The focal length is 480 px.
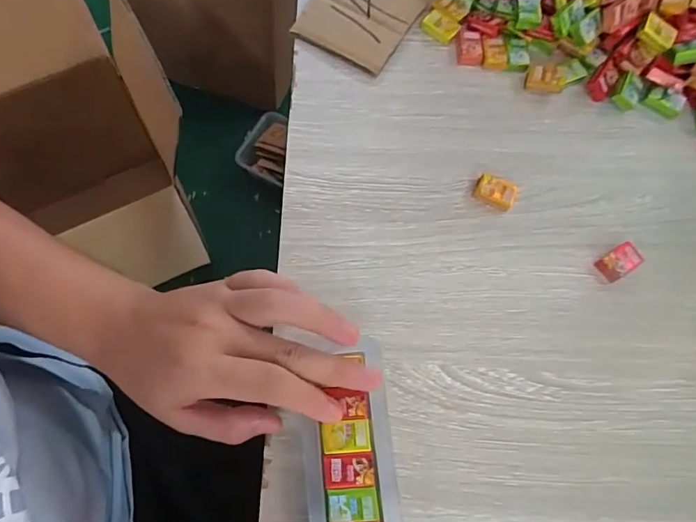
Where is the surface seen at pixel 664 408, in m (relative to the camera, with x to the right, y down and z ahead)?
(0.192, 0.091, 0.307)

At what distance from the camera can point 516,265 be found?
330 mm

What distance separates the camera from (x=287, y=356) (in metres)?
0.25

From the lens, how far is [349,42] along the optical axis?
37.6 cm

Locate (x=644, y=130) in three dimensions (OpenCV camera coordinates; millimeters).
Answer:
(218, -96, 380)

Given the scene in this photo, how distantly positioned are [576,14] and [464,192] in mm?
162

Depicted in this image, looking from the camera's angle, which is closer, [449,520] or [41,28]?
[449,520]

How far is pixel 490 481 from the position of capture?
0.911 ft

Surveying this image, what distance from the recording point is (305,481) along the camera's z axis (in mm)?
265

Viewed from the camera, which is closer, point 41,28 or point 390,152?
point 390,152

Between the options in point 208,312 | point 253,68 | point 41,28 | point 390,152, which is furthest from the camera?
point 253,68

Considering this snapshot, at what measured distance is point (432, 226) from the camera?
1.097ft

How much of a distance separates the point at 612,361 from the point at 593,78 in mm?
211

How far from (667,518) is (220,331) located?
0.902 ft

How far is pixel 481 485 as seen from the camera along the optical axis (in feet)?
0.91

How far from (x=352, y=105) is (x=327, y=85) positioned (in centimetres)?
2.5

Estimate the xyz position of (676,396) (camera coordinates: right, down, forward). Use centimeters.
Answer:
(20.0, 8.4, 31.1)

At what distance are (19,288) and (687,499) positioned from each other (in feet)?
1.37

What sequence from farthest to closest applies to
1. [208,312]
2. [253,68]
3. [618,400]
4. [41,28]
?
[253,68] → [41,28] → [618,400] → [208,312]

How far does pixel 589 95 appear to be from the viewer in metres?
0.38

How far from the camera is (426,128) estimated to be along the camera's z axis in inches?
14.29

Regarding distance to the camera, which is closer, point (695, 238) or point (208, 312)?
point (208, 312)

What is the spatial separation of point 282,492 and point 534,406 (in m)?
0.16
